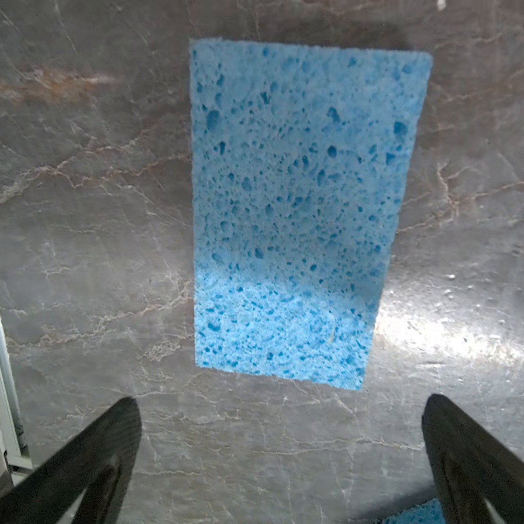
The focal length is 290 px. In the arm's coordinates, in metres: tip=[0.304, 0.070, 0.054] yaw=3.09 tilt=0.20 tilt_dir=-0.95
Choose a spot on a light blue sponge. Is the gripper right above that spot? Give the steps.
Light blue sponge: at (300, 212)
Where the gripper would land: (289, 350)
Gap right in the image ≈ 0.004 m
Gap up in the image ≈ 0.056 m
Image right, in the arm's axes = (cos(yaw), sin(yaw)) = (cos(3.09), sin(3.09)) = (-0.999, 0.052)
Image up, in the arm's axes = (-sin(yaw), cos(yaw)) = (-0.052, -0.999)
Move = gap right × image right + gap up × image up = 0.004 × (-0.999, 0.052) + 0.056 × (-0.052, -0.999) = (-0.007, -0.056) m
New position = tip + move = (0.304, 0.070) + (-0.007, -0.056) = (0.297, 0.014) m
Length of the move = √((-0.007)² + (-0.056)²) = 0.056 m
Lined up (within 0.02 m)? 0.056 ≥ 0.02, so no
